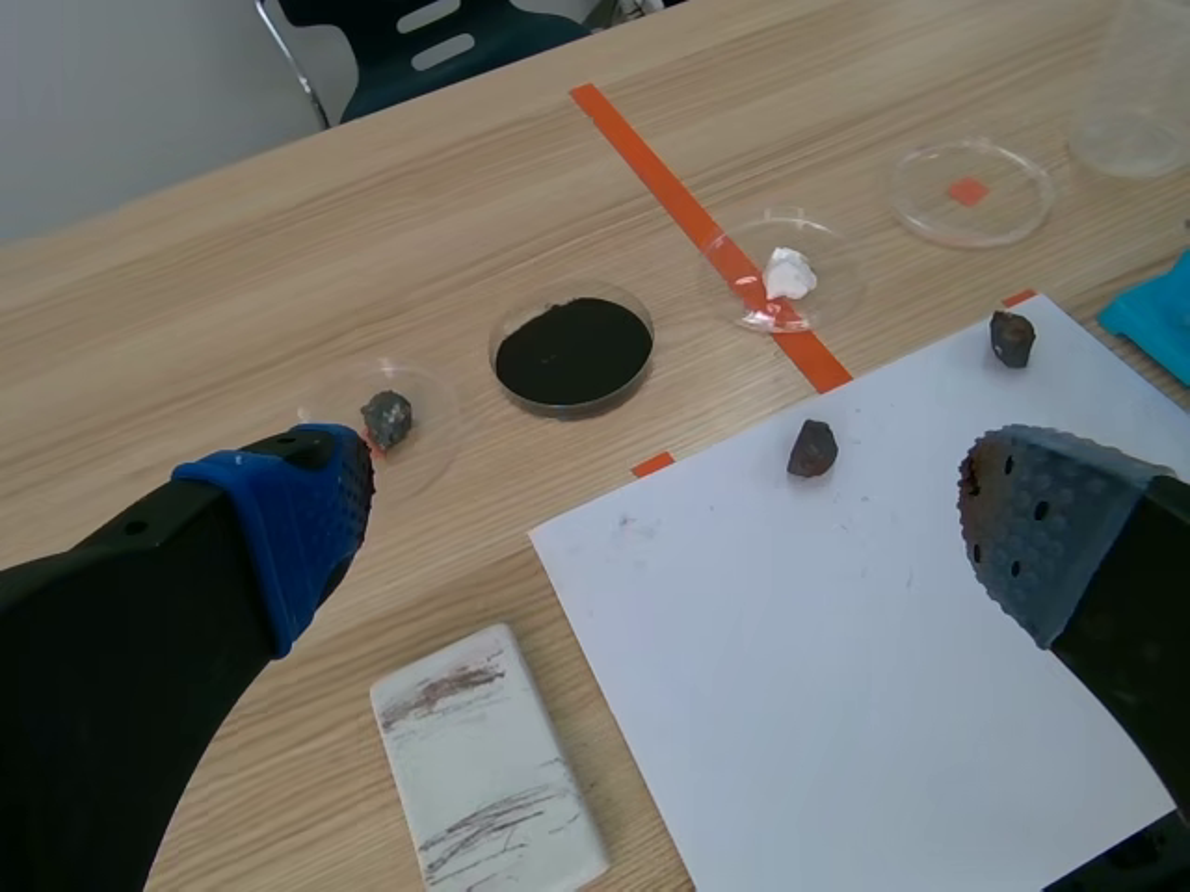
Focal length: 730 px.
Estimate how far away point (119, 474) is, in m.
0.387
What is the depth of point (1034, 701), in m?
0.275
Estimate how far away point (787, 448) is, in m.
0.348
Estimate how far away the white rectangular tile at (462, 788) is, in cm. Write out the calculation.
Real span ≈ 6.1 cm
Edges: (403, 814), (559, 747)
Span in the image = √((559 − 403)² + (814 − 747)²) = 170 px
Distance from the camera = focal length × real span / span in the image = 730 × 6.1 / 170 = 26.2 cm
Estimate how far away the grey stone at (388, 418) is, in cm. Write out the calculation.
Real span ≈ 2.9 cm
Edges: (381, 391), (396, 446)
Span in the image = √((396 − 381)² + (446 − 391)²) = 57 px
Distance from the camera = focal length × real span / span in the image = 730 × 2.9 / 57 = 37.1 cm
